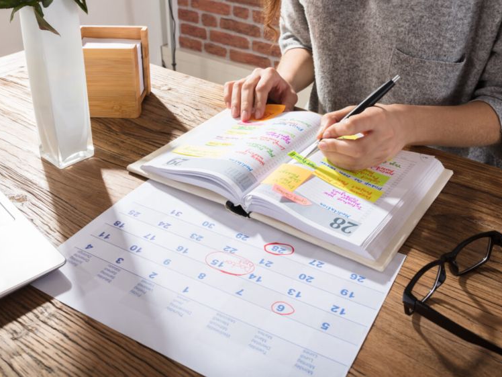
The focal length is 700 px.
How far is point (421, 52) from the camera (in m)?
0.847
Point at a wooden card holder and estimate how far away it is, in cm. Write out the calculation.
Position in the image: (115, 72)
Endpoints: (115, 117), (116, 26)
Size in pixels = sqrt((116 - 115)^2 + (117 - 26)^2) = 91 px
Real size ≈ 10.7 cm
Distance from the camera = focal length * real size / size in pixels = 700 * 10.7 / 91 = 82.3 cm
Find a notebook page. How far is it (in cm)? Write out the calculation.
Position in the image: (337, 196)
Endpoints: (245, 205), (427, 170)
Size in pixels = sqrt((427 - 245)^2 + (205 - 170)^2) = 185 px
Real size ≈ 17.3 cm
Distance from the camera = focal length * real size / size in pixels = 700 * 17.3 / 185 = 65.5 cm
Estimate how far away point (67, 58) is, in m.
0.688
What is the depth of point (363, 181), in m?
0.679
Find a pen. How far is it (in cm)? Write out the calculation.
Position in the image: (364, 105)
Endpoints: (305, 156), (400, 76)
Size in pixels = sqrt((400 - 305)^2 + (156 - 76)^2) = 124 px
Real size ≈ 13.1 cm
Distance from the camera = focal length * real size / size in pixels = 700 * 13.1 / 124 = 74.0 cm
